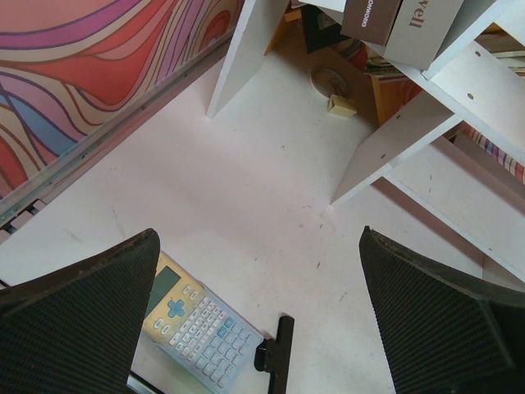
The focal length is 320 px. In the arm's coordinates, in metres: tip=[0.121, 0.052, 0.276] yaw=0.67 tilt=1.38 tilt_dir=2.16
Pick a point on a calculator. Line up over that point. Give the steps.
Calculator: pixel (190, 323)
Going straight down, the gripper lands at: (177, 311)
Offset right in the picture ≈ 0.016 m
Offset up in the picture ≈ -0.013 m
Picture right, in the arm's axes = (cos(yaw), sin(yaw)) = (cos(0.67), sin(0.67)) = (0.784, 0.621)
Picture up, in the arm's axes = (-sin(yaw), cos(yaw)) = (-0.621, 0.784)
Move = offset right × picture right + offset up × picture up = 0.016 × (0.784, 0.621) + (-0.013) × (-0.621, 0.784) = (0.021, 0.000) m
New position = tip + move = (0.121, 0.052) + (0.021, 0.000) = (0.142, 0.052) m
Length of the move = √(0.021² + 0.000²) = 0.021 m
Lined up before the move (within 0.02 m)? 0.021 ≥ 0.02, so no
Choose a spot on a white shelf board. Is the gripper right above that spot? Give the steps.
White shelf board: pixel (440, 176)
Going straight down, the gripper lands at: (177, 311)
Offset right in the picture ≈ 0.333 m
Offset up in the picture ≈ 0.185 m
Picture right, in the arm's axes = (cos(yaw), sin(yaw)) = (cos(0.67), sin(0.67)) = (0.784, 0.621)
Picture up, in the arm's axes = (-sin(yaw), cos(yaw)) = (-0.621, 0.784)
Move = offset right × picture right + offset up × picture up = 0.333 × (0.784, 0.621) + 0.185 × (-0.621, 0.784) = (0.146, 0.352) m
New position = tip + move = (0.121, 0.052) + (0.146, 0.352) = (0.267, 0.404) m
Length of the move = √(0.146² + 0.352²) = 0.381 m
Lined up (within 0.02 m)? 0.381 ≥ 0.02, so no
